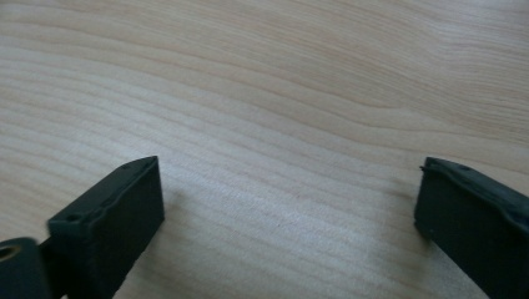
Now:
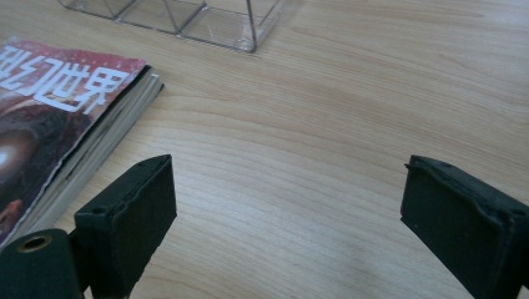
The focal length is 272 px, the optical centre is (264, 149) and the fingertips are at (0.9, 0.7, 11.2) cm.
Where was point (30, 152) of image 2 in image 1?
out of view
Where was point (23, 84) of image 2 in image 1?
out of view
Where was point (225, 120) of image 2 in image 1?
[76, 35]
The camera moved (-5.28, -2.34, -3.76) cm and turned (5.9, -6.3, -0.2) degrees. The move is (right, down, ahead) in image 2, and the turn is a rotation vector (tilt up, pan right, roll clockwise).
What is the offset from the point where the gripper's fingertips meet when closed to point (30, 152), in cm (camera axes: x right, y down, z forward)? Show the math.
In image 1: out of view, so can't triangulate
Depth by eye ~ 17.7 cm
Right of the camera ~ -15.4 cm
Down from the camera ~ 0.2 cm
From the fingertips = (right, down, depth) - fingertips = (-15.4, 0.2, 17.7) - (0.9, 0.7, 11.2) = (-16.3, -0.5, 6.5) cm
Would the fingertips close on that exact spot? no
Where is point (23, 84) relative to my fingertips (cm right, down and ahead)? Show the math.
In image 1: out of view, so can't triangulate
Depth by eye ~ 21.9 cm
Right of the camera ~ -19.6 cm
Down from the camera ~ -5.3 cm
From the fingertips = (right, down, depth) - fingertips = (-19.6, -5.3, 21.9) - (0.9, 0.7, 11.2) = (-20.5, -6.0, 10.7) cm
Would the fingertips close on that exact spot? no
